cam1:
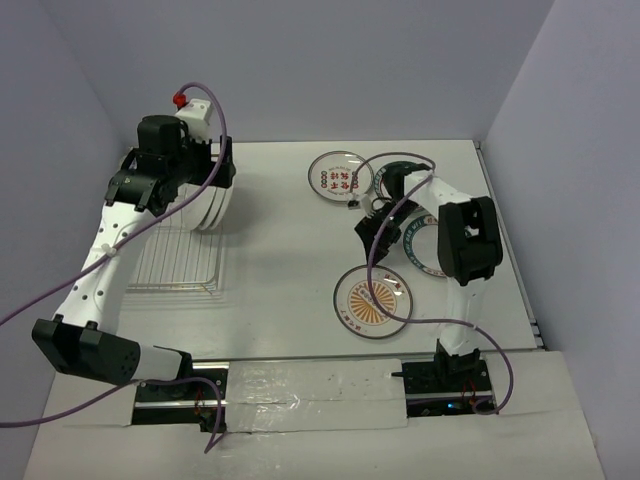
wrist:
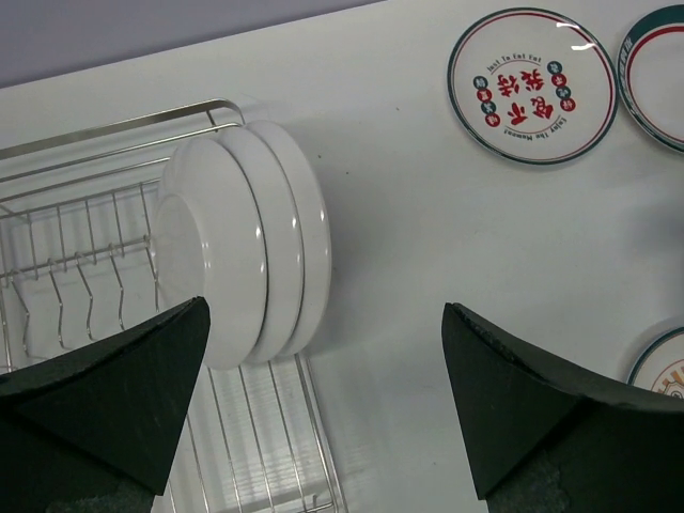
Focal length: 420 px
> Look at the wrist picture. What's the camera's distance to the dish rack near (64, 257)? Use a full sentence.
The dish rack near (64, 257) appears at a camera distance of 450 millimeters.
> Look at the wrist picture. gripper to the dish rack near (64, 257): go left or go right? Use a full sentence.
The dish rack near (64, 257) is positioned to the gripper's left.
